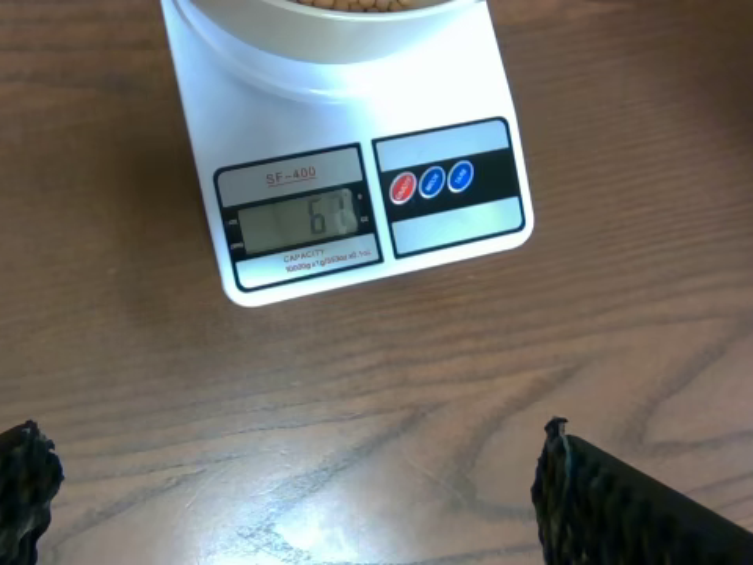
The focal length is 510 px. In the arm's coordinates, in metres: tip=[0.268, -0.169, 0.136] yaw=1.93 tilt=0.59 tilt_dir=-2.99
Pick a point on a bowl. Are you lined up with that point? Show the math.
Bowl: at (312, 33)
Spot straight below the gripper: (256, 391)
Offset right in the picture ~ 0.010 m
Offset up in the picture ~ 0.119 m
Picture right, in the arm's axes = (cos(yaw), sin(yaw)) = (cos(1.93), sin(1.93)) = (-0.352, 0.936)
Picture up, in the arm's axes = (-sin(yaw), cos(yaw)) = (-0.936, -0.352)
Move = offset right * picture right + offset up * picture up = 0.010 * (-0.352, 0.936) + 0.119 * (-0.936, -0.352) = (-0.115, -0.033) m
Target = tip + move = (0.268, -0.169) + (-0.115, -0.033) = (0.153, -0.202) m
Length of the move = sqrt((-0.115)**2 + (-0.033)**2) = 0.120 m
Lined up (within 0.02 m)? 0.120 >= 0.02, so no
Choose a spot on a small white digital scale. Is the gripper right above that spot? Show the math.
Small white digital scale: at (361, 165)
Spot straight below the gripper: (256, 391)
Offset right in the picture ~ 0.043 m
Offset up in the picture ~ 0.101 m
Picture right, in the arm's axes = (cos(yaw), sin(yaw)) = (cos(1.93), sin(1.93)) = (-0.352, 0.936)
Picture up, in the arm's axes = (-sin(yaw), cos(yaw)) = (-0.936, -0.352)
Move = offset right * picture right + offset up * picture up = 0.043 * (-0.352, 0.936) + 0.101 * (-0.936, -0.352) = (-0.110, 0.005) m
Target = tip + move = (0.268, -0.169) + (-0.110, 0.005) = (0.158, -0.164) m
Length of the move = sqrt((-0.110)**2 + 0.005**2) = 0.110 m
Lined up (within 0.02 m)? 0.110 >= 0.02, so no
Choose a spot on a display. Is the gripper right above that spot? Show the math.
Display: at (291, 222)
Spot straight below the gripper: (256, 391)
Offset right in the picture ~ 0.012 m
Offset up in the picture ~ 0.075 m
Picture right, in the arm's axes = (cos(yaw), sin(yaw)) = (cos(1.93), sin(1.93)) = (-0.352, 0.936)
Picture up, in the arm's axes = (-sin(yaw), cos(yaw)) = (-0.936, -0.352)
Move = offset right * picture right + offset up * picture up = 0.012 * (-0.352, 0.936) + 0.075 * (-0.936, -0.352) = (-0.074, -0.015) m
Target = tip + move = (0.268, -0.169) + (-0.074, -0.015) = (0.194, -0.184) m
Length of the move = sqrt((-0.074)**2 + (-0.015)**2) = 0.076 m
Lined up (within 0.02 m)? 0.076 >= 0.02, so no
